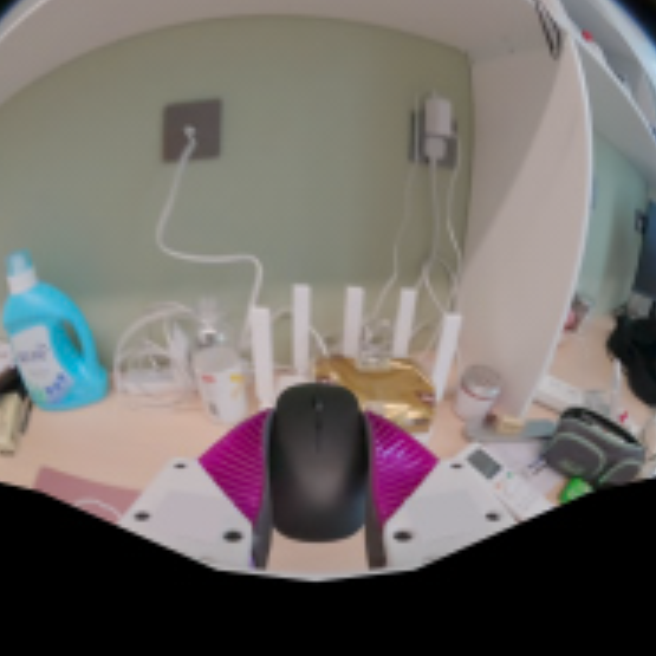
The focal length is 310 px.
Say the depth of the surface at (359, 274). In centimeters, please. Just the number. Answer: 51.3
Next, the distance between the surface at (466, 398) and the surface at (356, 69). In centimeters, please. Just the number. Answer: 53.0
The surface at (466, 398) or the surface at (285, 299), which one's closer? Answer: surface at (466, 398)
Range to the surface at (448, 335) in centimeters? Just the number. Answer: 37.1
